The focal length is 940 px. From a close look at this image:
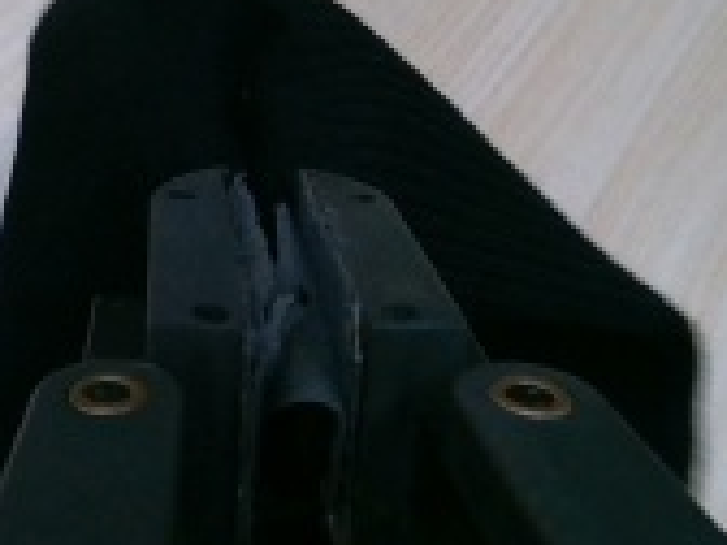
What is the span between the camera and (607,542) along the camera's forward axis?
61mm

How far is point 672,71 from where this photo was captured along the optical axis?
0.714ft

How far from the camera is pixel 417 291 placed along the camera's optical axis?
0.275 feet

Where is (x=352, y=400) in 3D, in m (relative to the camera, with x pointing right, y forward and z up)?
(-0.001, 0.080, -0.011)

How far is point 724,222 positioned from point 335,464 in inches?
5.62

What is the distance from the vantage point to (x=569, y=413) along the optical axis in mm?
74

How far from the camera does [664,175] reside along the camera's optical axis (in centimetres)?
20.6

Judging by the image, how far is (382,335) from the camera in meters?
0.078

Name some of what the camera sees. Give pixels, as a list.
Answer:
- cloth (283, 118)

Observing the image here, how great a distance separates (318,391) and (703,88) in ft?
0.530

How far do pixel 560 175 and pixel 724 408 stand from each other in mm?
53

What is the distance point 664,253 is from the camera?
0.650ft

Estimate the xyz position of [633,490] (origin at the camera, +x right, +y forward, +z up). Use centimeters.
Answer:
(1.7, 6.6, -1.4)

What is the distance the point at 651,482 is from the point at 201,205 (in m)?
0.050

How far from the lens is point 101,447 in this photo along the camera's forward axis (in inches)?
2.52
